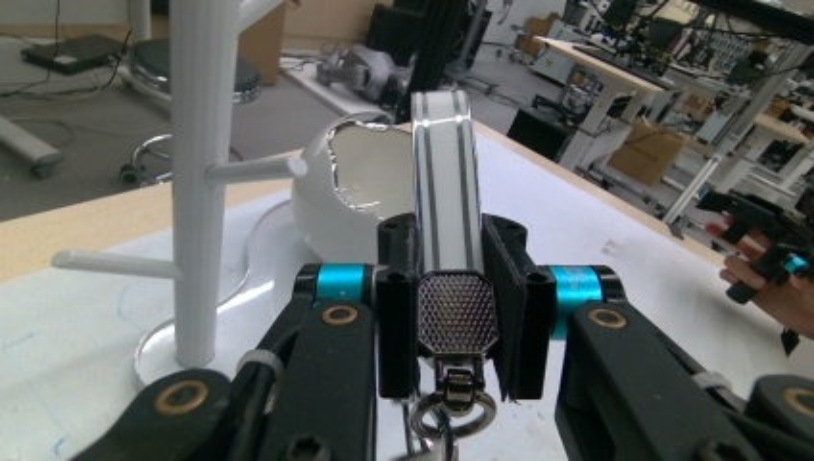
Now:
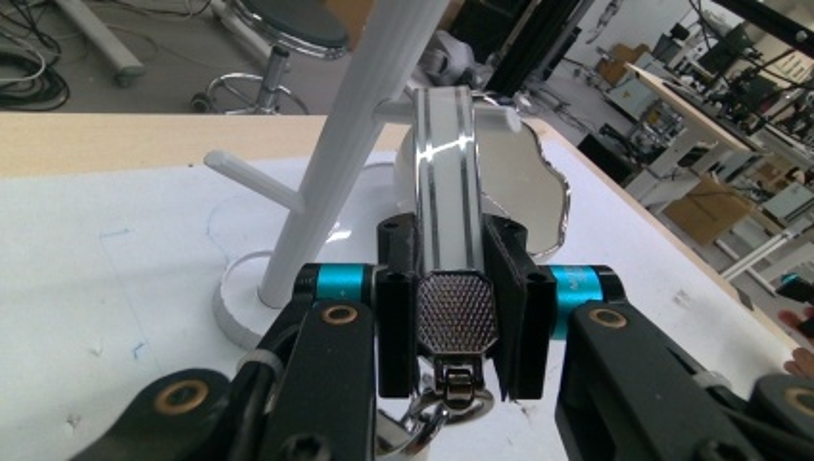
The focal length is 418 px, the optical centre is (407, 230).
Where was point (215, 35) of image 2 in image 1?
[130, 102]
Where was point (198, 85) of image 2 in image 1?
[123, 157]
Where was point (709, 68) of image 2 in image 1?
[613, 22]
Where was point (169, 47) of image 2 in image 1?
[85, 125]
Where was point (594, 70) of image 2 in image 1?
[514, 47]
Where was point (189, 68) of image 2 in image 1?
[110, 141]
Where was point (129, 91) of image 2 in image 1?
[50, 180]
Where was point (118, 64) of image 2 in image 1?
[31, 156]
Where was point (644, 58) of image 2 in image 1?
[555, 26]
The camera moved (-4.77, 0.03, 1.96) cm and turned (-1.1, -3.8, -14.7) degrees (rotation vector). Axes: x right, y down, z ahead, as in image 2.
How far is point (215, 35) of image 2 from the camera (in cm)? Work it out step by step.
Same point in image 1: (130, 102)
Lens distortion: small
Corrected for the turn = (130, 102) rotated by (1.1, 3.8, 14.7) degrees = (207, 37)
Shift in x = 207 - 215 = -8 px, too small to triangulate
Depth by eye ≈ 173.2 cm
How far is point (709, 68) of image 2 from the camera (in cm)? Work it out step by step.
Same point in image 1: (613, 22)
Lens distortion: small
Corrected for the turn = (613, 22) rotated by (1.1, 3.8, 14.7) degrees = (701, 69)
Shift in x = 701 - 709 = -8 px, too small to triangulate
Depth by eye ≈ 290.4 cm
